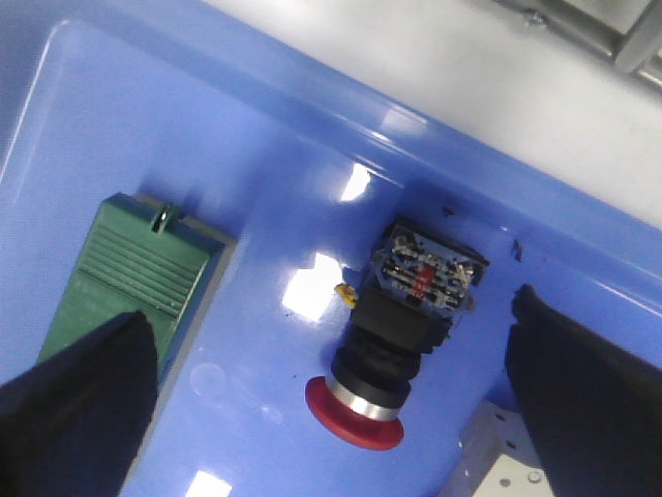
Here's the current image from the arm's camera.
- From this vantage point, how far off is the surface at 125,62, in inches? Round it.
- 8 inches or so.
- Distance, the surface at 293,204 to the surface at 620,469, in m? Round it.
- Just about 0.14 meters.
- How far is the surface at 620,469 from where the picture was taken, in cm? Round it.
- The camera is 8 centimeters from the surface at 620,469.
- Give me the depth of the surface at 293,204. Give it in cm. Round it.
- That's 20 centimeters.
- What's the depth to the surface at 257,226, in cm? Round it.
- 20 centimeters.
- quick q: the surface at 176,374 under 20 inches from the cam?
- yep
